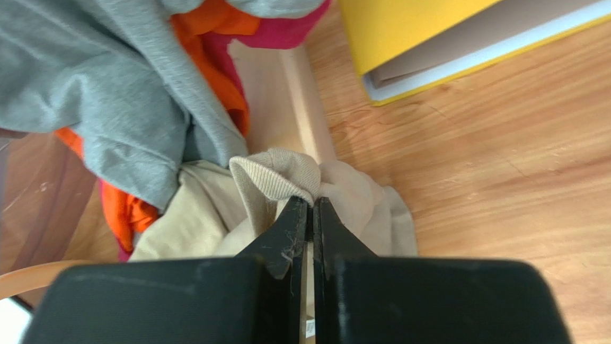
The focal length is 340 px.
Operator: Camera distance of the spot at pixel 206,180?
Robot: 36.5 cm
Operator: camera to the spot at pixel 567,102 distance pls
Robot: 29.4 cm
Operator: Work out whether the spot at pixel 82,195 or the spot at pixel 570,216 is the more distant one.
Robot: the spot at pixel 82,195
